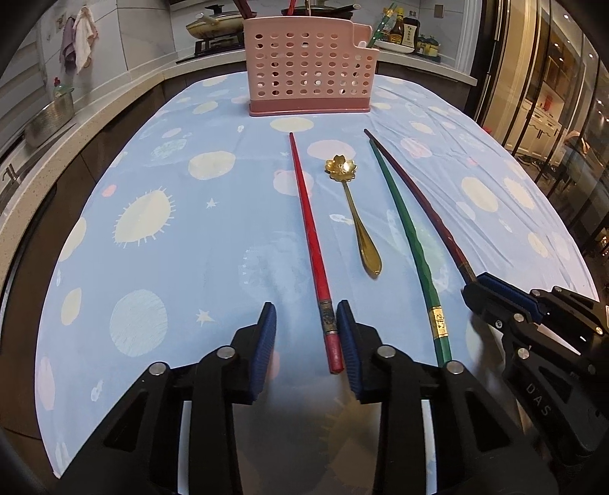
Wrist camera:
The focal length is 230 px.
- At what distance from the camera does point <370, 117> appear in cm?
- 29.2 centimeters
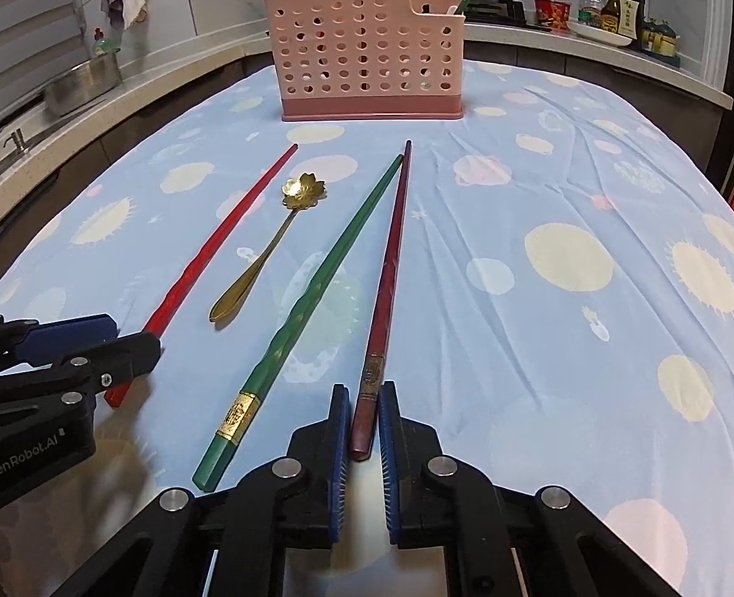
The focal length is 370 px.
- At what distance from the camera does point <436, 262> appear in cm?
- 17.5 centimeters
